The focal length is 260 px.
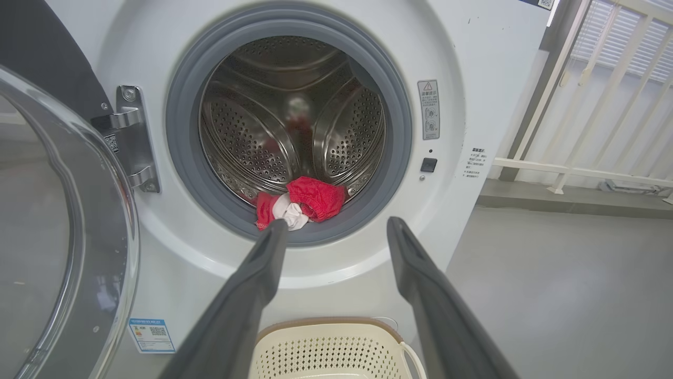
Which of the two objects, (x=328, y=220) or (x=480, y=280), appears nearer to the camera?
(x=328, y=220)

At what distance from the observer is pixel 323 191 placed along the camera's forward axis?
1.501 ft

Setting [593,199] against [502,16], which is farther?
[593,199]

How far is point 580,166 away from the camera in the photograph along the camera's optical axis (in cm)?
149.9

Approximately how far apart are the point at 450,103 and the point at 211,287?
465 mm

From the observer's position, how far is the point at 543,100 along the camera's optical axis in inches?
51.68

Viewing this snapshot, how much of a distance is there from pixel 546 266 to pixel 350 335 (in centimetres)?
86.9

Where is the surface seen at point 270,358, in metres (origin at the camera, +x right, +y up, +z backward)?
(-0.123, -0.325, -0.463)

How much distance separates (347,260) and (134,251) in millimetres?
317

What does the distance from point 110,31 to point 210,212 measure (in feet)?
0.791

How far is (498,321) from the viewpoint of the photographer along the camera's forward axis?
0.688 m

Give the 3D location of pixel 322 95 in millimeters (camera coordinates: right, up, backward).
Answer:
(-35, 215, -624)

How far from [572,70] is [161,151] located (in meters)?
1.762

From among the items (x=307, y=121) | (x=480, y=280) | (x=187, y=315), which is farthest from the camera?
(x=480, y=280)

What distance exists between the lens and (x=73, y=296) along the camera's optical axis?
22.5cm

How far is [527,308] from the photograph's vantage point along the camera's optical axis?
74.3 cm

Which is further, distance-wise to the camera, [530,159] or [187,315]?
[530,159]

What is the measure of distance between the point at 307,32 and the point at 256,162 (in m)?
0.446

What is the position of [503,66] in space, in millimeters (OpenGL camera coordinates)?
(216, 151, -324)

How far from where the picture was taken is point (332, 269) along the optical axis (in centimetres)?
45.8

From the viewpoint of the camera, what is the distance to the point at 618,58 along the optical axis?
117.1 cm

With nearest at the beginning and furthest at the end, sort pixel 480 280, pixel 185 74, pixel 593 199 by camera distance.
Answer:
pixel 185 74, pixel 480 280, pixel 593 199

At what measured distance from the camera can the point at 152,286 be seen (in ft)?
1.322
